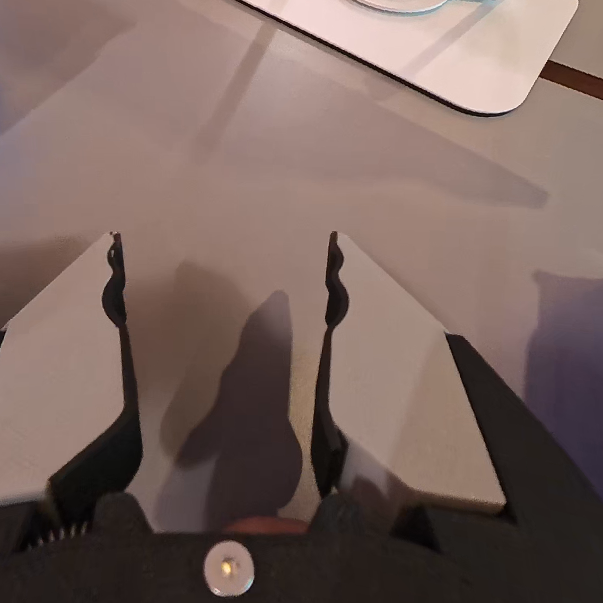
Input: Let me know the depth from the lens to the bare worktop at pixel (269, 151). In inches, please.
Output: 8.4 in
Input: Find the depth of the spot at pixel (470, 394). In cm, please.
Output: 8.5 cm
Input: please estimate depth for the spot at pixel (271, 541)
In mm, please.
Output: 54 mm
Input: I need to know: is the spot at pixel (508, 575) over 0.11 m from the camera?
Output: no
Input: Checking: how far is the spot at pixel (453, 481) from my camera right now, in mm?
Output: 70 mm
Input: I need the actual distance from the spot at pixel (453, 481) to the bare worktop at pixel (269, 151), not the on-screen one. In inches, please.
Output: 7.1 in
